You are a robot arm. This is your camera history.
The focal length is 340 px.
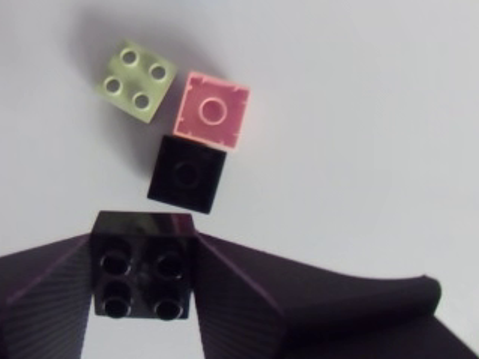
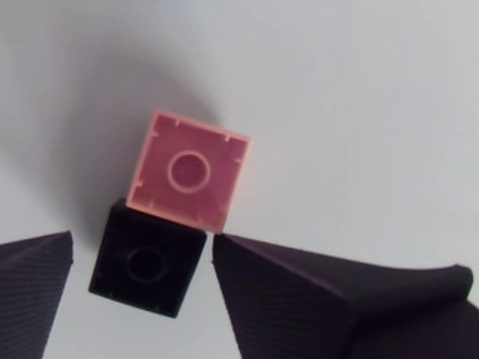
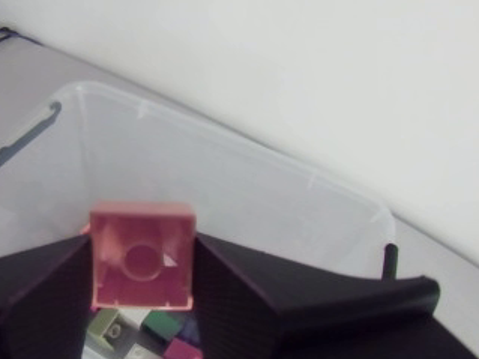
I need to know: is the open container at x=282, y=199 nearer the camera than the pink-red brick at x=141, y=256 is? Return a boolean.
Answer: False
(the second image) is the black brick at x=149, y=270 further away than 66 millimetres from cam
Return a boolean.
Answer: True
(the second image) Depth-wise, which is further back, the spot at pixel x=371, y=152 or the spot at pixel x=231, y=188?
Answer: The more distant is the spot at pixel x=371, y=152.
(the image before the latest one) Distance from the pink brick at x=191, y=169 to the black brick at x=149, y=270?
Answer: Roughly 36 millimetres.
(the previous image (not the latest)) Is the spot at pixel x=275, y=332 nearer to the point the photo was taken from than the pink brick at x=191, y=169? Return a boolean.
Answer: True
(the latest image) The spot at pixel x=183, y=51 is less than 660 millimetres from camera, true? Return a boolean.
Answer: True
